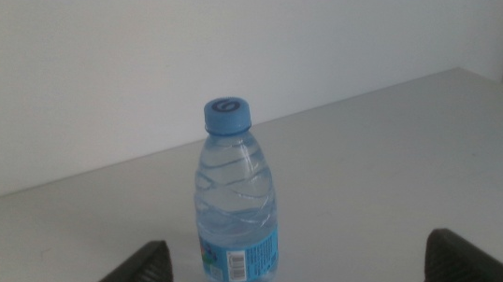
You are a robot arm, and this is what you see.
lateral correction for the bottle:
left
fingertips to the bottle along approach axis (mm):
187
